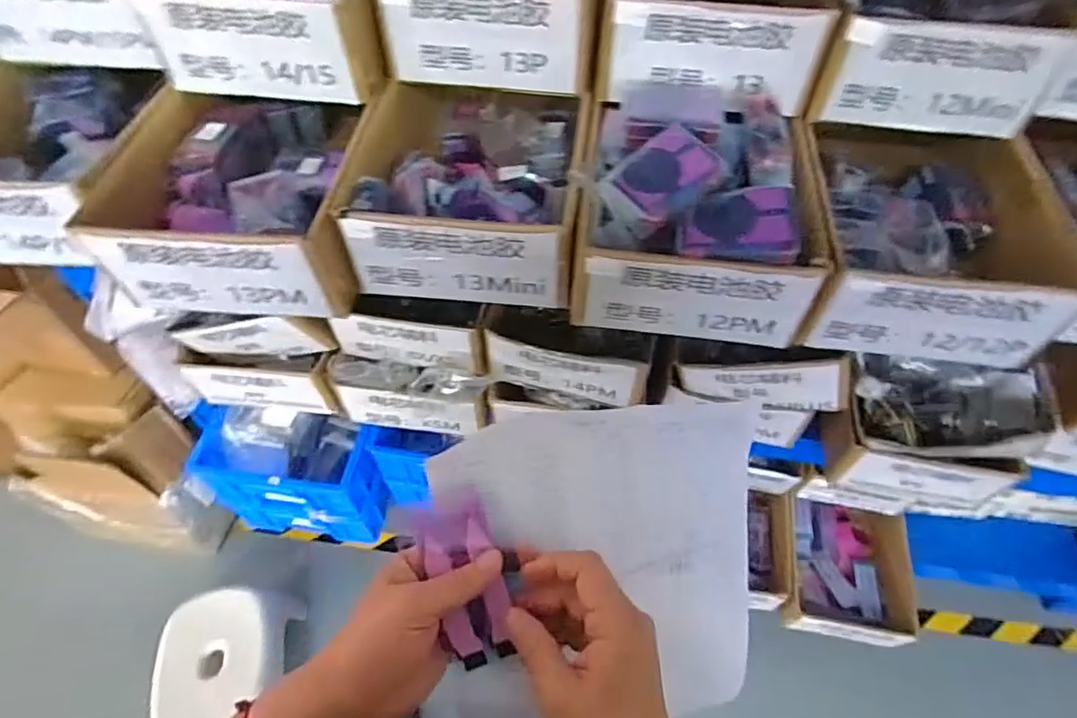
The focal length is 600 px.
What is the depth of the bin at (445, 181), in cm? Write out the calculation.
Edges: (334, 205), (578, 203)
Actual size ≈ 27.2 cm
Apparent size = sqrt((578 - 334)^2 + (205 - 203)^2) = 244 px
Depth = focal length * actual size / apparent size = 600 * 27.2 / 244 = 66.9 cm
